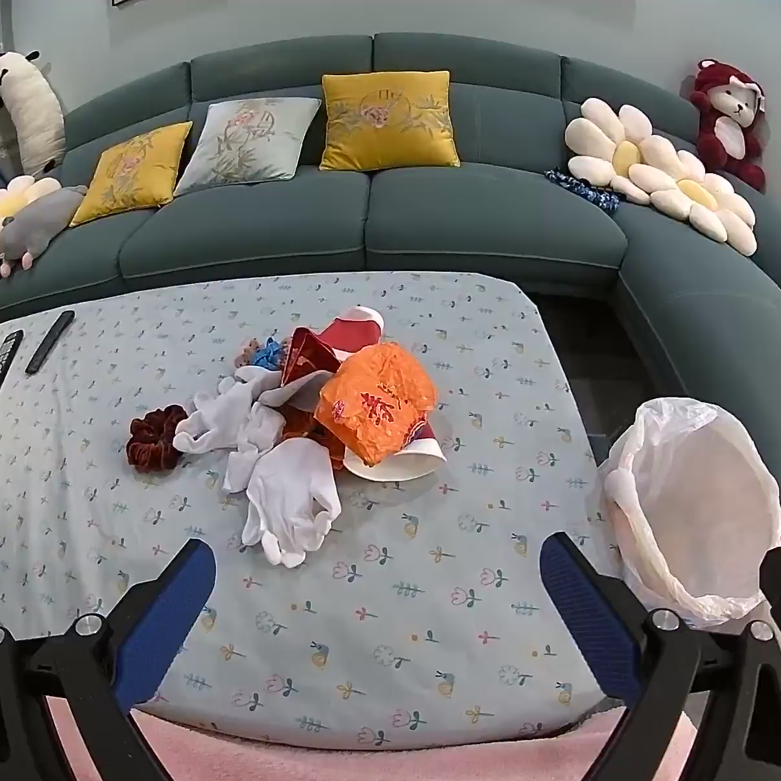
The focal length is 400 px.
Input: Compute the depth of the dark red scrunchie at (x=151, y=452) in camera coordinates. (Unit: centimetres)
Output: 35.7
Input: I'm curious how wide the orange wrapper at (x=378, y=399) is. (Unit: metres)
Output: 0.086
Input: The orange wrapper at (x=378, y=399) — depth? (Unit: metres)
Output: 0.328
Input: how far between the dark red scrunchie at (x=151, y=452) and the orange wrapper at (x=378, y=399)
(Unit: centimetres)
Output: 23.5
